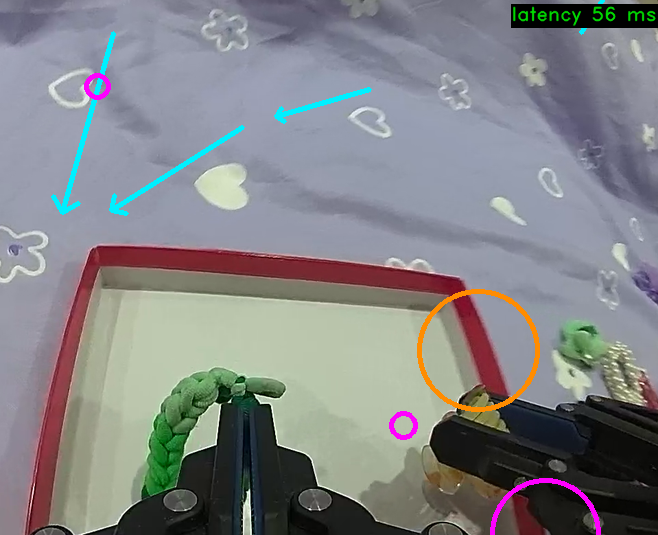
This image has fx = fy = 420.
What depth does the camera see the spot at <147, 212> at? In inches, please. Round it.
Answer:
I'd estimate 9 in.
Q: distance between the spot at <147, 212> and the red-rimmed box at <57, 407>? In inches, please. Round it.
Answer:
I'd say 5 in.
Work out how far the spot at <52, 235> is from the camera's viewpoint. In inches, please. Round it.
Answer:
Roughly 8 in.
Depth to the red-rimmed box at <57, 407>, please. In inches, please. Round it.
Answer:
The red-rimmed box at <57, 407> sits about 5 in away.
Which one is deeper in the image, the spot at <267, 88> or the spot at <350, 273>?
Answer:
That would be the spot at <267, 88>.
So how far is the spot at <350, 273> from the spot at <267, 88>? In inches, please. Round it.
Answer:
7 in
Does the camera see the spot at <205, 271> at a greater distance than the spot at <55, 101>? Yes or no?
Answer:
no
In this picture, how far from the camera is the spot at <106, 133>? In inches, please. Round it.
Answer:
I'd estimate 10 in.
